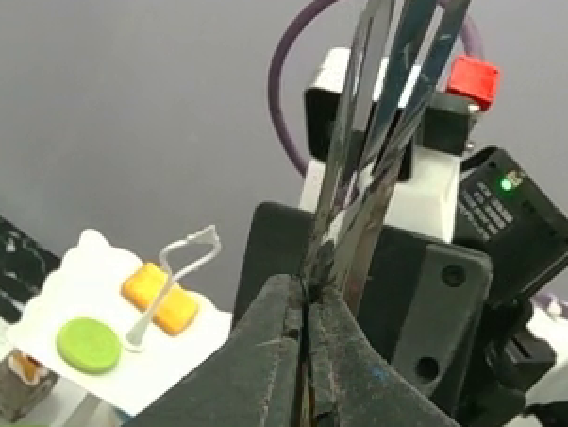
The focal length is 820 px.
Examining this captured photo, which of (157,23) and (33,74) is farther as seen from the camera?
(33,74)

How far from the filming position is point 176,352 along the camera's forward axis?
1.984 ft

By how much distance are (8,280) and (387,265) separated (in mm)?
751

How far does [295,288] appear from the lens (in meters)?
0.136

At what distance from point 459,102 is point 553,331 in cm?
22.6

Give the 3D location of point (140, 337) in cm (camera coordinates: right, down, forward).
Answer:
(-10.2, 8.8, 59.4)

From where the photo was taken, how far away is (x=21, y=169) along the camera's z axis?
1037 mm

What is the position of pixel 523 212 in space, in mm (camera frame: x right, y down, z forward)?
(105, -1, 352)

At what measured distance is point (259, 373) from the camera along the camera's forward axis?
0.096 m

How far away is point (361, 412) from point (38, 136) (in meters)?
0.981

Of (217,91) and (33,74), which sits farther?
(33,74)

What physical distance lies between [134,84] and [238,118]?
0.426 feet

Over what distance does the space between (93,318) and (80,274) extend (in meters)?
0.041

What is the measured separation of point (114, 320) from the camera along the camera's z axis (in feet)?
1.944

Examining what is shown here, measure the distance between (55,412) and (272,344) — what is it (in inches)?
23.29

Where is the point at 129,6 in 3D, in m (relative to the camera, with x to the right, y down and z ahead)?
(-0.170, -0.229, 0.904)

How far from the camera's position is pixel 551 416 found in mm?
582

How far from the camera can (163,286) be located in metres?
0.627

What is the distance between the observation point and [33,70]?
0.977 metres

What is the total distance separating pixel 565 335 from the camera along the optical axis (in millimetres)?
482
